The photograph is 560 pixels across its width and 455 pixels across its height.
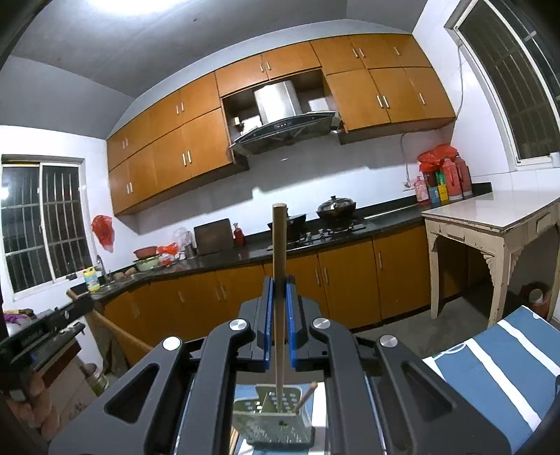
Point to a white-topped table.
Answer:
(490, 214)

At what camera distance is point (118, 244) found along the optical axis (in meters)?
1.976

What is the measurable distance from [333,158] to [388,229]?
2.901 ft

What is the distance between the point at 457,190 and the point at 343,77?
1327 millimetres

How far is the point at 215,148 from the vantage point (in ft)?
5.431

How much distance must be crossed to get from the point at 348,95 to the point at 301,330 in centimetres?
181.2

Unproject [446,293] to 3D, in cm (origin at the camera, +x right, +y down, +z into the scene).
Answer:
(130.5, 51.8, 126.6)

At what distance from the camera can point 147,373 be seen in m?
0.046

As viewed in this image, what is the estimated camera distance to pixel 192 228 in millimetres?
2188

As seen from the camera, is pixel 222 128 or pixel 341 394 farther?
pixel 222 128

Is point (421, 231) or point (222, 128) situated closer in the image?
point (421, 231)

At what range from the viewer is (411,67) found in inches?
49.90

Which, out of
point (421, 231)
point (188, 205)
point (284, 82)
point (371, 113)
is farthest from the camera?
point (188, 205)

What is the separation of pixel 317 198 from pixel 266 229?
565 millimetres

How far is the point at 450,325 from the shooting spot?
1040 millimetres

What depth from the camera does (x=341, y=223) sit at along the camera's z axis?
1613 millimetres

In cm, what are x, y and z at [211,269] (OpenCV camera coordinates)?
(-51.4, 32.0, 155.3)

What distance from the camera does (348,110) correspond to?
4.727 ft

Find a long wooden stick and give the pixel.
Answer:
[279,245]

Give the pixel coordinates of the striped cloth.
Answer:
(497, 368)
